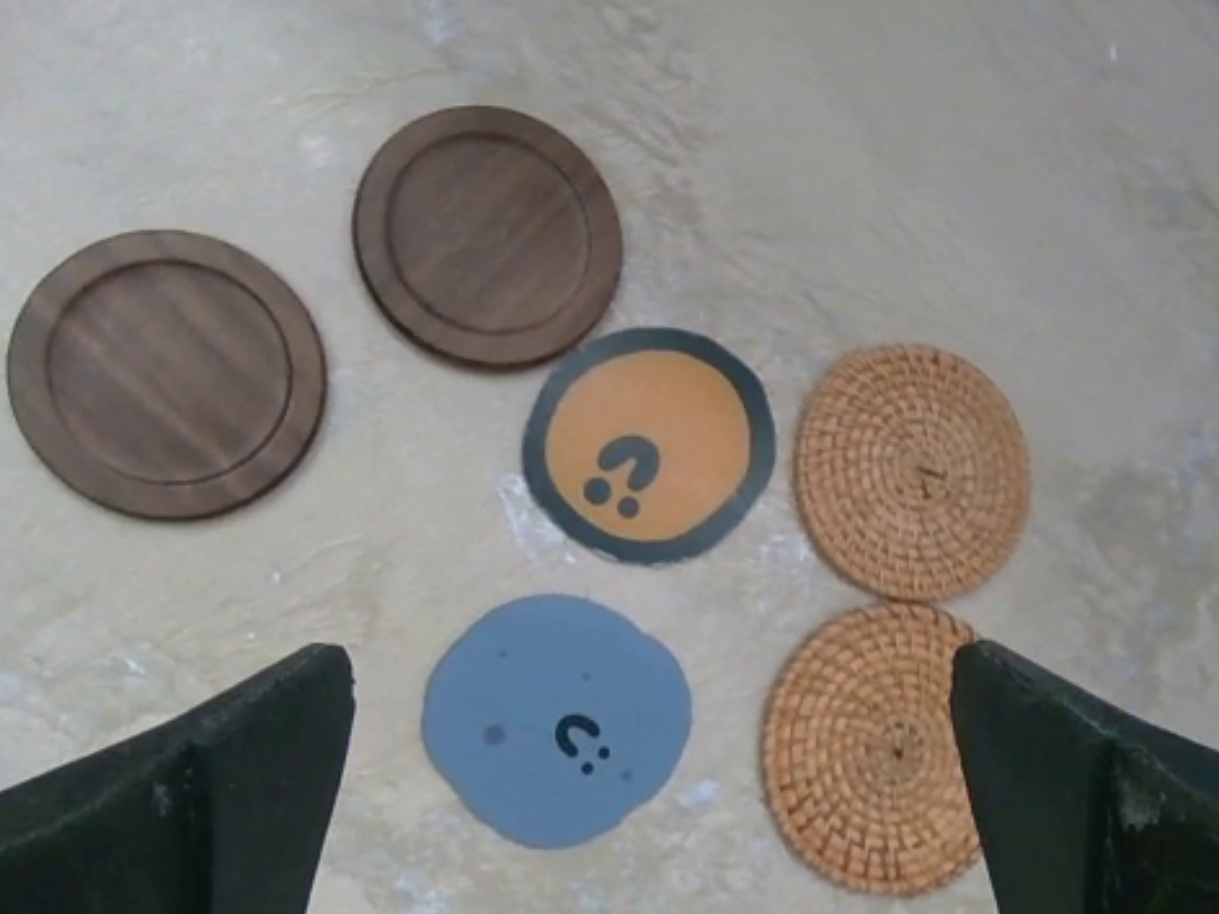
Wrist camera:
If the goal is to get the tan woven coaster at (861, 770) farther from the photo's vertical midline, should I tap its right or left side?
(a) right (b) left
b
If the photo were mistakenly rotated 180 degrees and then flipped top-to-bottom, which side of centre would the dark brown coaster at (166, 360) be on, right or left?
(a) left (b) right
b
